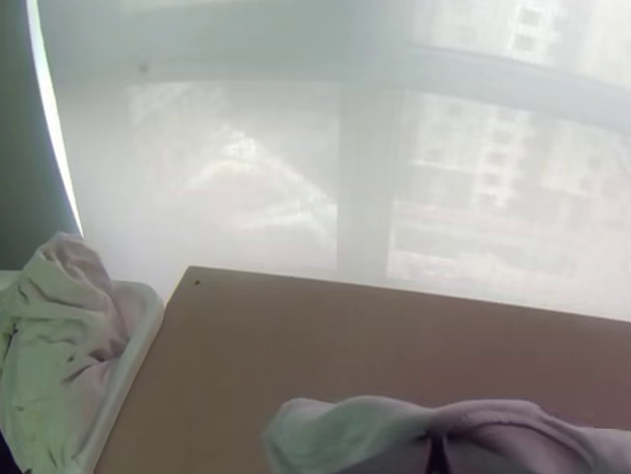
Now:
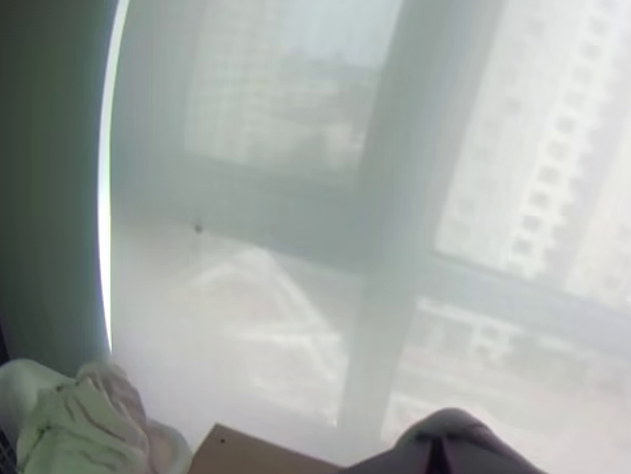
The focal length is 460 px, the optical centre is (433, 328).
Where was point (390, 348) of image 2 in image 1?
[377, 156]
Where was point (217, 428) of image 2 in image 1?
[190, 270]
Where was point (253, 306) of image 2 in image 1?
[219, 143]
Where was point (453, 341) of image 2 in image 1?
[447, 137]
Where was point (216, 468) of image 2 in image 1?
[191, 316]
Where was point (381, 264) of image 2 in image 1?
[353, 62]
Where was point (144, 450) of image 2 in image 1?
[107, 313]
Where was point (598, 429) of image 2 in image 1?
[623, 229]
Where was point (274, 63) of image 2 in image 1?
out of view
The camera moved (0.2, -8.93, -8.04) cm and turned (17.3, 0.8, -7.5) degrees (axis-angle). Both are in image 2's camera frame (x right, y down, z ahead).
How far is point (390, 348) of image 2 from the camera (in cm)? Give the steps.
Same point in image 1: (377, 156)
Lens distortion: too large to triangulate
Depth ≈ 73.1 cm
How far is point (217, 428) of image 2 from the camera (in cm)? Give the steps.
Same point in image 1: (190, 270)
Lens distortion: too large to triangulate
Depth ≈ 56.5 cm
